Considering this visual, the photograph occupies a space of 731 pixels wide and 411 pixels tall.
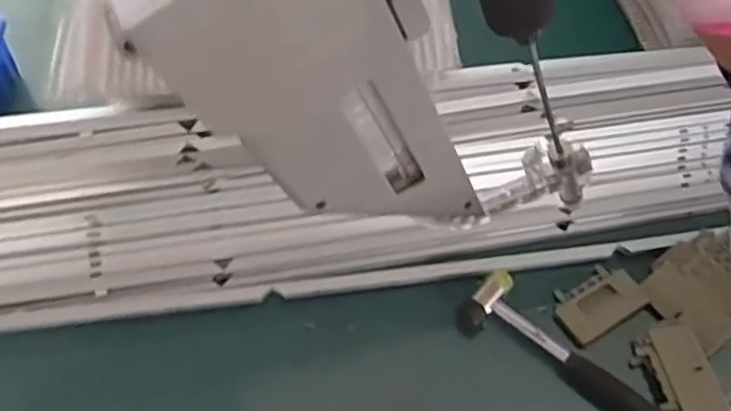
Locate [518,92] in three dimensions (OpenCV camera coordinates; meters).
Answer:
(0.154, -0.114, 0.702)

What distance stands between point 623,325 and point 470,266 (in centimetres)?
15.2

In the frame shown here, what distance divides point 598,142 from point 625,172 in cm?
3.9

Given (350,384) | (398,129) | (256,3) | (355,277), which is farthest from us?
(350,384)

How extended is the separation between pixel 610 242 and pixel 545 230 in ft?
0.209

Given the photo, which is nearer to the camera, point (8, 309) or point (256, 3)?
point (256, 3)

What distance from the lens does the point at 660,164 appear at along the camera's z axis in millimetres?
641

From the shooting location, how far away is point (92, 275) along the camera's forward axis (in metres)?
0.642

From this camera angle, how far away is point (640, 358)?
0.610 meters

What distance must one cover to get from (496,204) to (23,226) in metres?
0.479

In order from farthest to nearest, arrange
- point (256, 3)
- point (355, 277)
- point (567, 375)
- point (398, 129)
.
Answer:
point (355, 277) > point (567, 375) > point (398, 129) > point (256, 3)

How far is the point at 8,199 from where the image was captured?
64.3 cm

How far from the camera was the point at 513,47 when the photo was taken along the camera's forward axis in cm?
72.4

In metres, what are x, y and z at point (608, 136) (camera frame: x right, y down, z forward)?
(0.233, -0.066, 0.663)

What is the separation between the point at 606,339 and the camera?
628mm

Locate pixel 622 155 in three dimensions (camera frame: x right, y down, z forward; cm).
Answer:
(24.6, -4.8, 66.3)

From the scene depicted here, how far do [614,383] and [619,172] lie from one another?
0.202 metres

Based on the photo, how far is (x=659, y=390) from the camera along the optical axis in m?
0.593

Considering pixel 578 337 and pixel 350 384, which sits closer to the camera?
pixel 578 337

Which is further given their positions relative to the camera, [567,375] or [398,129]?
[567,375]

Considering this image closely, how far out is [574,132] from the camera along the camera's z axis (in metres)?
0.679

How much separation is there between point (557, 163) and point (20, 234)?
50.8 cm

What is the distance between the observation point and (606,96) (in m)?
0.679
